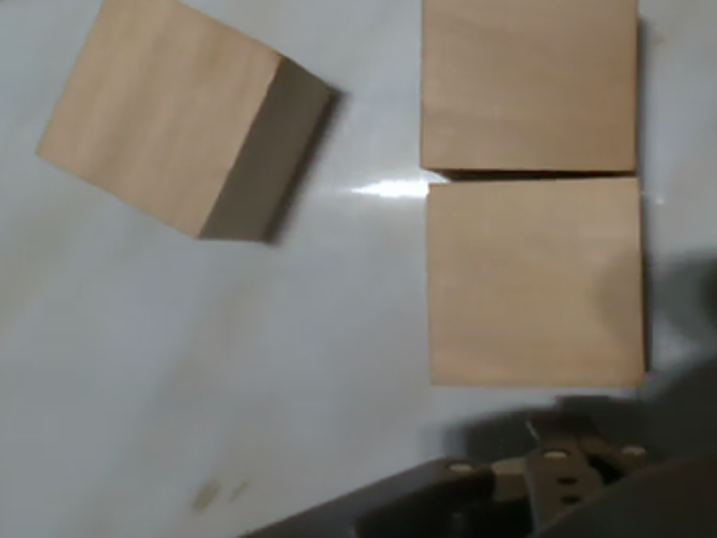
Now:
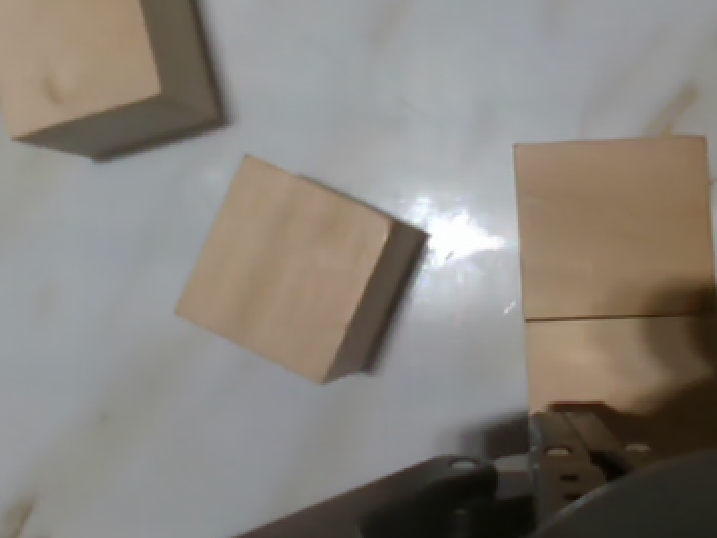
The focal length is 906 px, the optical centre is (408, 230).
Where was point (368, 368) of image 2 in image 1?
[269, 237]
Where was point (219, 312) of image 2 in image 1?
[86, 154]
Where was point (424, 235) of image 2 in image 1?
[336, 93]
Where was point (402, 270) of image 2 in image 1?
[311, 130]
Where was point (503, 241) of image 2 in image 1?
hidden
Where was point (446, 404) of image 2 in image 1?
[354, 280]
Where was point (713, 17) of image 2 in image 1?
out of view
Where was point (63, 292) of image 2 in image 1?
out of view
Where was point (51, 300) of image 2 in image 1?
out of view
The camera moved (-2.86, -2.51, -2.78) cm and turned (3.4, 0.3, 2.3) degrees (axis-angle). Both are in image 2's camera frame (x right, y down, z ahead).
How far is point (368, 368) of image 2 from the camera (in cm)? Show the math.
Same point in image 1: (269, 237)
Lens distortion: small
Without the rotation = (269, 237) rotated by (-3.4, -0.3, -2.3) degrees = (265, 297)
Shift in x = 265 - 368 = -103 px
Pixels from centre = 265 - 408 = -143 px
Depth = (focal length * move right - pixels from centre * move ahead) / shift = (906 * (-2.86) - (-143) * (-2.78)) / (-103) = (-2591.16 - 397.54) / (-103) = -2988.7 / (-103) = 29.0 cm
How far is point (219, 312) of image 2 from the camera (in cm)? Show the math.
Same point in image 1: (86, 154)
Lens distortion: small
Without the rotation = (86, 154) rotated by (-3.4, -0.3, -2.3) degrees = (80, 221)
Shift in x = 80 - 219 = -139 px
Pixels from centre = 80 - 408 = -328 px
Depth = (focal length * move right - pixels from centre * move ahead) / shift = (906 * (-2.86) - (-328) * (-2.78)) / (-139) = (-2591.16 - 911.84) / (-139) = -3503 / (-139) = 25.2 cm
